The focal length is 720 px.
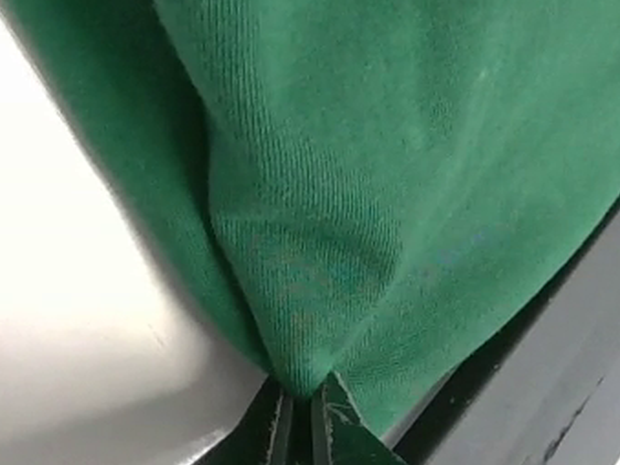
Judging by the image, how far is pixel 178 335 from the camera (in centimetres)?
12.7

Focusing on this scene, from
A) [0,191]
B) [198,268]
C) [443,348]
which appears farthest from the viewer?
[443,348]

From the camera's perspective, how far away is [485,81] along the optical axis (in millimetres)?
133

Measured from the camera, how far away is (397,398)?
0.173 m

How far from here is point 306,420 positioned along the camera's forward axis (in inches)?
5.27

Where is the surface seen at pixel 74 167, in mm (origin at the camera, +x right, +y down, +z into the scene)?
(-35, -9, 106)

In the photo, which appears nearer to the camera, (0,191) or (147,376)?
(0,191)

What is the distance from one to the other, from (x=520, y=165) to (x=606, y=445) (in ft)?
0.583

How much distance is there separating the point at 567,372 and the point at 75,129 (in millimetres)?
205

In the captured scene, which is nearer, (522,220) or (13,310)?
(13,310)

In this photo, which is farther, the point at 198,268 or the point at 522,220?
the point at 522,220

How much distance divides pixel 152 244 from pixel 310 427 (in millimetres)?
45

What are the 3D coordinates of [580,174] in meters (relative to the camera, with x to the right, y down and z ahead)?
(0.074, -0.016, 0.206)

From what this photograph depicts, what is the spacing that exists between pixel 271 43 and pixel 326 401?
0.194 feet

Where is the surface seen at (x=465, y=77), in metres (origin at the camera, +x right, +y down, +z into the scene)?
(0.025, -0.026, 0.126)

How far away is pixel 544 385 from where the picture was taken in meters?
0.245

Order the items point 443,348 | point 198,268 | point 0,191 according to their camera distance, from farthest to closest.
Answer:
point 443,348, point 198,268, point 0,191

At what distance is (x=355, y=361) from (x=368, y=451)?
0.180 feet

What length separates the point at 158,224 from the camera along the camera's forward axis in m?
0.117

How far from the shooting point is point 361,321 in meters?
0.139

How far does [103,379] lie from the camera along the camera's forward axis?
11.8cm

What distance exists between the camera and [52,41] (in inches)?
3.86

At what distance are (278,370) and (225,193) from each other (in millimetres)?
37
